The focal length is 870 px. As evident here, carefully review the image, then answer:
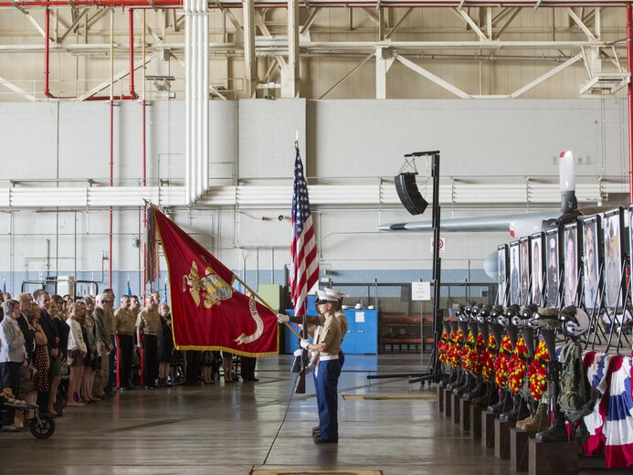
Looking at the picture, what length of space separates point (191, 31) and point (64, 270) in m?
8.00

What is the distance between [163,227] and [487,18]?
1784 cm

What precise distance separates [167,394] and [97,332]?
6.94 feet

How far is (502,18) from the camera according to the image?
27.3m

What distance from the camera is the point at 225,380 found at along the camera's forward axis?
17445 millimetres

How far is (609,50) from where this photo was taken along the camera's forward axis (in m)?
26.5

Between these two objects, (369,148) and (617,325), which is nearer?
(617,325)

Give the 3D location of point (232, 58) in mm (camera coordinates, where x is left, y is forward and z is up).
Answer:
(2659, 27488, 5679)

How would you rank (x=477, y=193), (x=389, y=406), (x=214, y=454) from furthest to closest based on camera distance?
(x=477, y=193)
(x=389, y=406)
(x=214, y=454)

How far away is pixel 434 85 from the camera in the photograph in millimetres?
27596

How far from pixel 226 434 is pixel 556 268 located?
548 centimetres

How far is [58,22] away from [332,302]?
2089cm

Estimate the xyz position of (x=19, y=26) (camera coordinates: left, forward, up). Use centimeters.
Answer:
(943, 2756, 669)

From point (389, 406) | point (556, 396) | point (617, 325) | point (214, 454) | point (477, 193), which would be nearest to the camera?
point (556, 396)

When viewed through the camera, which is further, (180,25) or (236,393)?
(180,25)

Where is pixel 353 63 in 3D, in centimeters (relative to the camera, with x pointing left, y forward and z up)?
(-119, 2758, 552)

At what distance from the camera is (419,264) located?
85.1ft

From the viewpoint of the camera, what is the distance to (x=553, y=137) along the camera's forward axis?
25830mm

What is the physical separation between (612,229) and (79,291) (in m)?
18.8

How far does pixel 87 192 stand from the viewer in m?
24.9

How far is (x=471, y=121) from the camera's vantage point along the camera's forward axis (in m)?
25.9

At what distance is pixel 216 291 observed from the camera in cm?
1099

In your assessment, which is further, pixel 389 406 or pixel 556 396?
pixel 389 406
